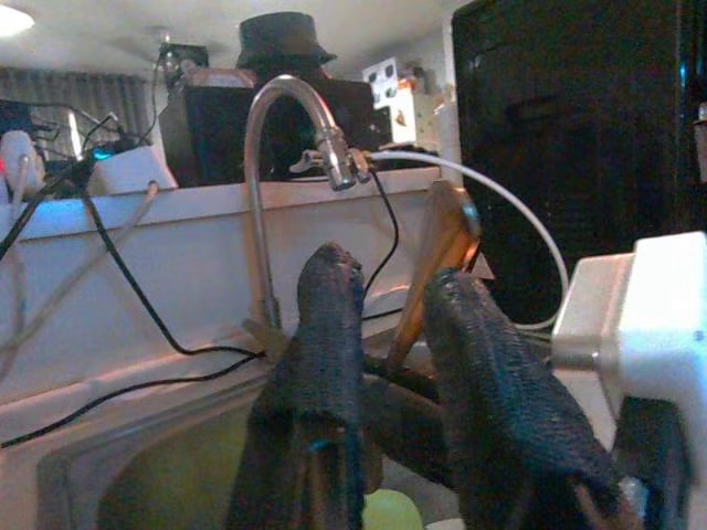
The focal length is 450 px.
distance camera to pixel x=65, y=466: 39 centimeters.
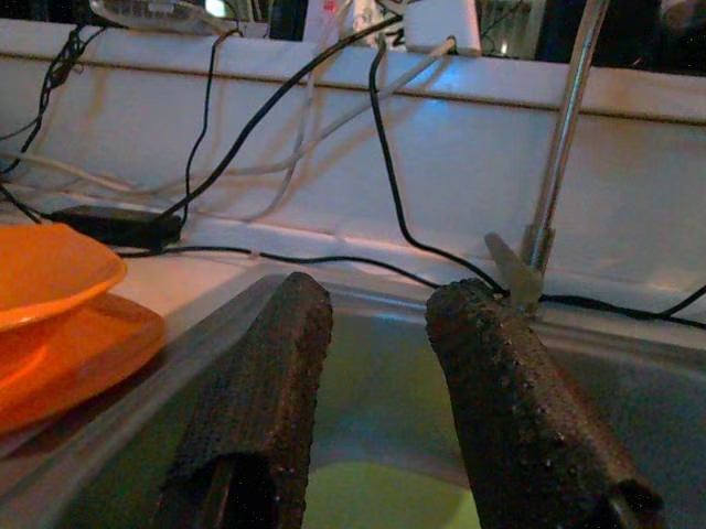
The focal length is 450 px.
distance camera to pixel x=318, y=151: 45 centimeters.
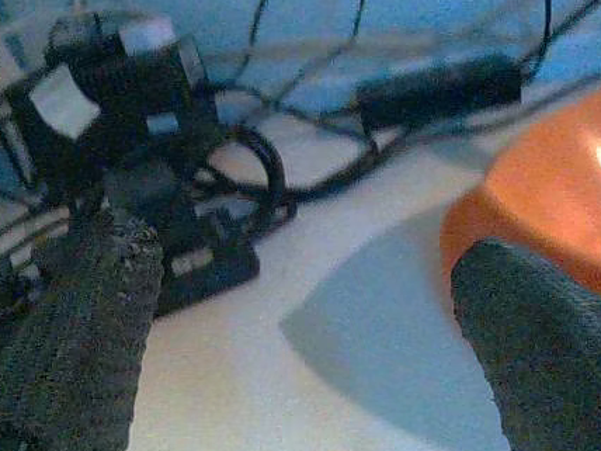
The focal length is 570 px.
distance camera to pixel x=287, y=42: 52 centimeters.
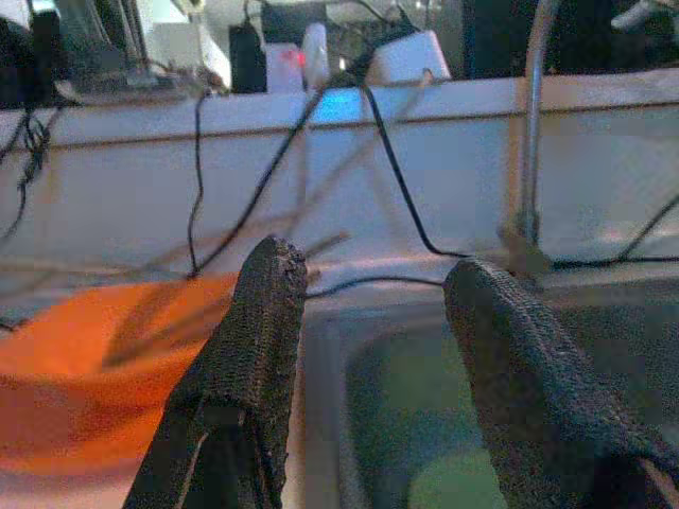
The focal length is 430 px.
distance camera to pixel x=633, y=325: 45 centimeters.
